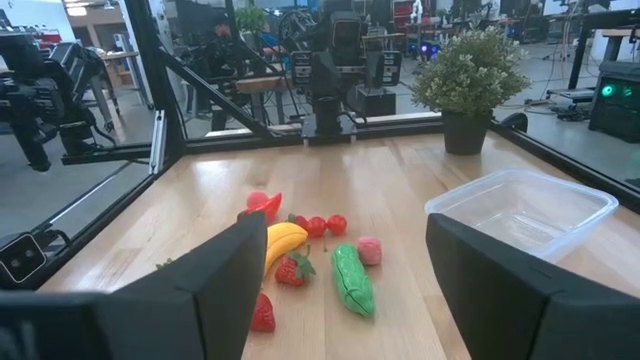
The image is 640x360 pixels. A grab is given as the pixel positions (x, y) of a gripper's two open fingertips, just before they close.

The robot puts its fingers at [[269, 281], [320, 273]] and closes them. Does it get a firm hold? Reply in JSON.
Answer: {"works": true}

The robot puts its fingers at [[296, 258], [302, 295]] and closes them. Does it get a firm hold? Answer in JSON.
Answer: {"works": true}

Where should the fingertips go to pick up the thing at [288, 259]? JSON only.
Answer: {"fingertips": [[265, 280], [323, 269]]}

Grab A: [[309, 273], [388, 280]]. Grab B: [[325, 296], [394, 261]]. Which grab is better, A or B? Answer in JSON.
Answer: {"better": "B", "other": "blocked"}

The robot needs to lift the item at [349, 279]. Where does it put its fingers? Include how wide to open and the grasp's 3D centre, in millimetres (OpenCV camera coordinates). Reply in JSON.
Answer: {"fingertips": [[320, 273], [376, 279]], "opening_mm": 58, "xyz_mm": [30, 101, 336]}

